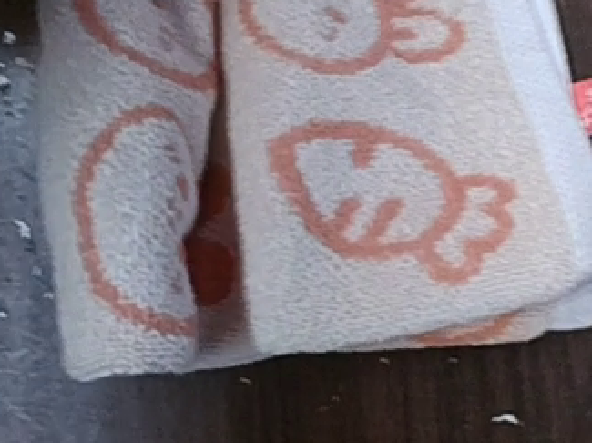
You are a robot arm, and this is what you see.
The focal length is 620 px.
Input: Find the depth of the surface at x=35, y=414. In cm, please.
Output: 15.9 cm.
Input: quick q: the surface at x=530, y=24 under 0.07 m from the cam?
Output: No.
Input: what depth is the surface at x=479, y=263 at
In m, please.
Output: 0.141 m.
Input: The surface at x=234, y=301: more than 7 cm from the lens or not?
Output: Yes.
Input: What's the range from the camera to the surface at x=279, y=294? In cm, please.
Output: 13.9 cm.
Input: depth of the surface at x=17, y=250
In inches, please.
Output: 6.6 in.
